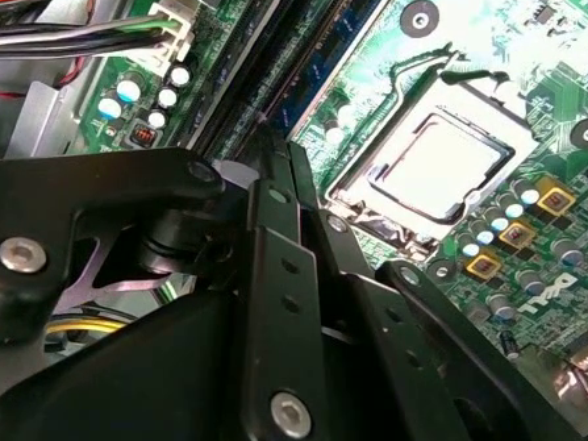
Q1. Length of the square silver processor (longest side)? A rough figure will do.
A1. about 72 millimeters

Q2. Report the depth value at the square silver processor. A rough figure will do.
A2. about 178 millimeters

